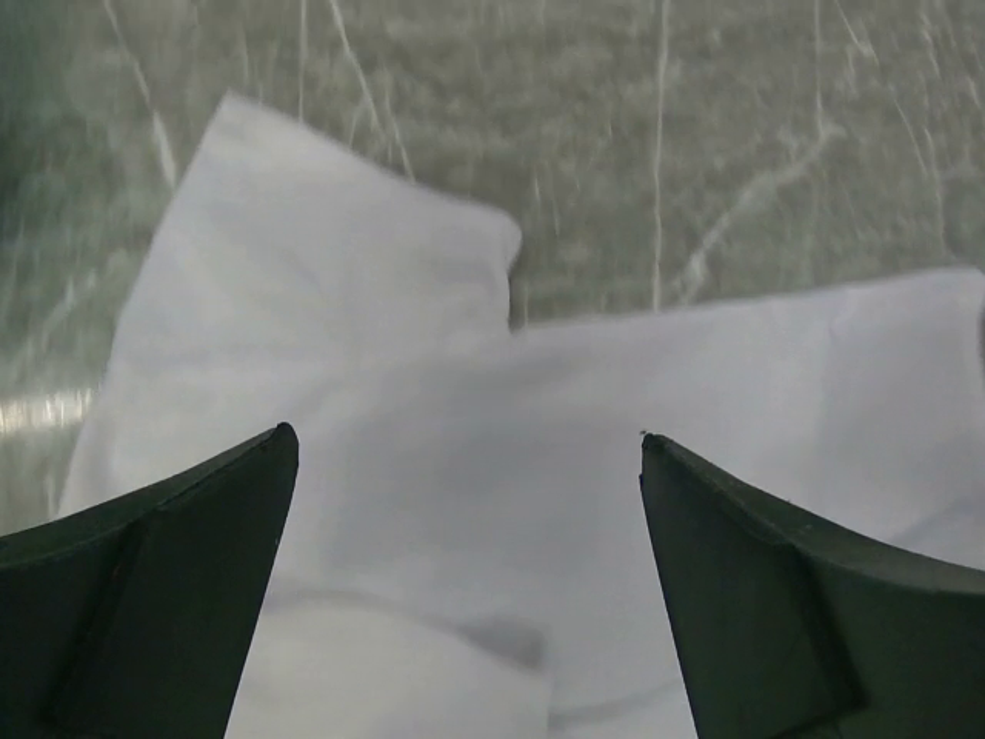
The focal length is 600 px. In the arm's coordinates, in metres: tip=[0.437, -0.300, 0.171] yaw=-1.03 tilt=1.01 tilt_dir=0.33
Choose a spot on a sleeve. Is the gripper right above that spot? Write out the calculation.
Sleeve: at (325, 231)
Where the gripper would land: (381, 435)
Error right in the image ~ -0.030 m
Error up in the image ~ 0.098 m
Image right, in the arm's axes = (cos(yaw), sin(yaw)) = (cos(-1.03), sin(-1.03)) = (0.515, -0.857)
Image up, in the arm's axes = (-sin(yaw), cos(yaw)) = (0.857, 0.515)
Move = error right * image right + error up * image up = -0.030 * (0.515, -0.857) + 0.098 * (0.857, 0.515) = (0.069, 0.076) m
Target = tip + move = (0.437, -0.300) + (0.069, 0.076) = (0.506, -0.224) m
Distance to move = sqrt(0.069**2 + 0.076**2) = 0.103 m
Lined up (within 0.02 m)? 0.103 >= 0.02, so no
